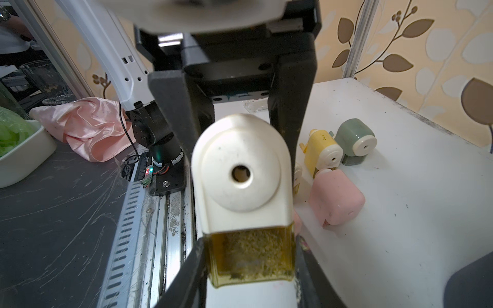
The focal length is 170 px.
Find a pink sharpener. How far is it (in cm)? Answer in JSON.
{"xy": [336, 200], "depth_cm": 25.5}
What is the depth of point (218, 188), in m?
0.082
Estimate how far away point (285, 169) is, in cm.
8.5
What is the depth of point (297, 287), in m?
0.087
